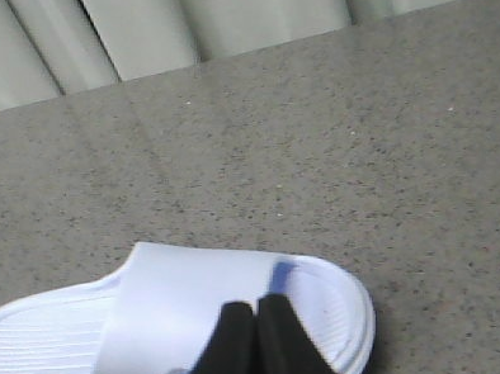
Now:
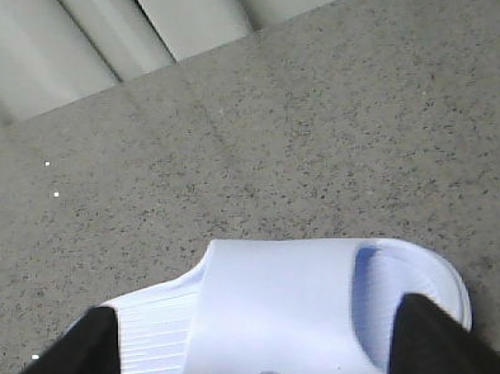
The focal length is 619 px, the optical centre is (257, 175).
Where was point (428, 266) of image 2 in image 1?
[340, 283]
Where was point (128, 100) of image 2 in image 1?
[69, 113]
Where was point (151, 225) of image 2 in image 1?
[78, 231]
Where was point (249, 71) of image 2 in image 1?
[193, 97]
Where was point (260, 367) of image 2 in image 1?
[171, 363]
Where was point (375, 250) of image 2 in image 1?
[293, 266]
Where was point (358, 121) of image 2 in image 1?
[291, 152]
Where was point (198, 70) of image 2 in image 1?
[143, 91]
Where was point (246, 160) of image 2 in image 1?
[181, 178]
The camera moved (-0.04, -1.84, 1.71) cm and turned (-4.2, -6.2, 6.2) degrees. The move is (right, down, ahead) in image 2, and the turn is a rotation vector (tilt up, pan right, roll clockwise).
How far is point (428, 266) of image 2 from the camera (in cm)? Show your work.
Match in image 1: (340, 283)
Lens distortion: small
Without the rotation = (340, 283) rotated by (4.2, 6.2, -6.2) degrees = (417, 225)
Disparity in y = 225 − 266 = -41 px
Pixels from centre = 225 − 175 = 50 px
Depth = (focal length × move down − pixels from centre × move ahead) / disparity = (619 × (-1.84) − 50 × 1.71) / (-41) = (-1138.96 − 85.5) / (-41) = -1224.46 / (-41) = 29.9 cm
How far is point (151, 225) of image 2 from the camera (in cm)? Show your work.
Match in image 1: (78, 231)
Lens distortion: small
Without the rotation = (78, 231) rotated by (4.2, 6.2, -6.2) degrees = (154, 200)
Disparity in y = 200 − 225 = -25 px
Pixels from centre = 200 − 175 = 25 px
Depth = (focal length × move down − pixels from centre × move ahead) / disparity = (619 × (-1.84) − 25 × 1.71) / (-25) = (-1138.96 − 42.75) / (-25) = -1181.71 / (-25) = 47.3 cm
